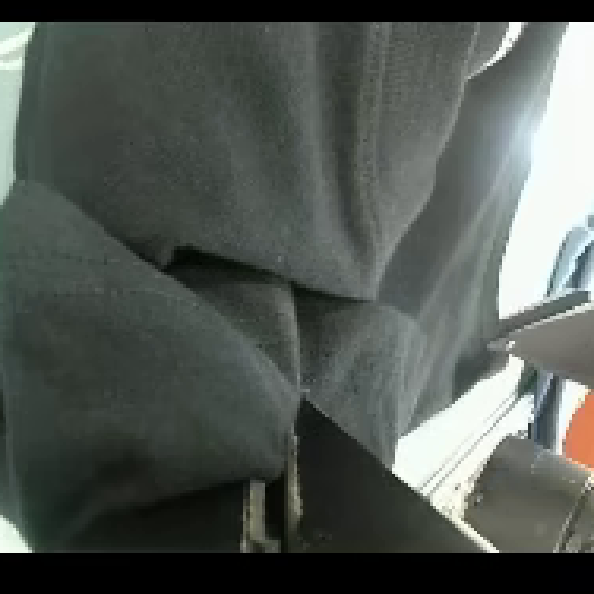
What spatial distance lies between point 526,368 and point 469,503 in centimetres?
13.6

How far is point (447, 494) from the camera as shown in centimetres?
54.6

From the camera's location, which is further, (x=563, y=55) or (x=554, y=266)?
(x=554, y=266)

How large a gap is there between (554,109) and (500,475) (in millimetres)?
281

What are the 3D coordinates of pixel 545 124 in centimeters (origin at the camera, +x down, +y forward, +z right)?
(-10.5, 46.4, 15.1)

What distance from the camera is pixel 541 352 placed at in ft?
1.505

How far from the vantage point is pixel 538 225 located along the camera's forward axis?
0.532 metres

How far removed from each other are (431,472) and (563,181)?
0.227 metres

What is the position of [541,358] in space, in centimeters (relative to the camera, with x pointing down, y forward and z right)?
(3.7, 45.9, 14.7)

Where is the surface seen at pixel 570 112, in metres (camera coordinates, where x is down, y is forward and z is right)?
(-0.121, 0.500, 0.179)

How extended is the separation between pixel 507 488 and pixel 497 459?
0.024 meters

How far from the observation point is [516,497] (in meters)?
0.576

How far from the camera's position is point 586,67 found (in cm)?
49.6

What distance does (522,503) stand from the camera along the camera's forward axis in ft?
1.875

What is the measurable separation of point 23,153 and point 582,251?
53.2cm

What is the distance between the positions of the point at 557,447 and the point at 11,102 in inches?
23.93

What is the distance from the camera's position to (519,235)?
1.648 feet

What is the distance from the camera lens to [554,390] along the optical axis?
66.8 centimetres

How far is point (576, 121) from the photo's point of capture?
0.521 metres
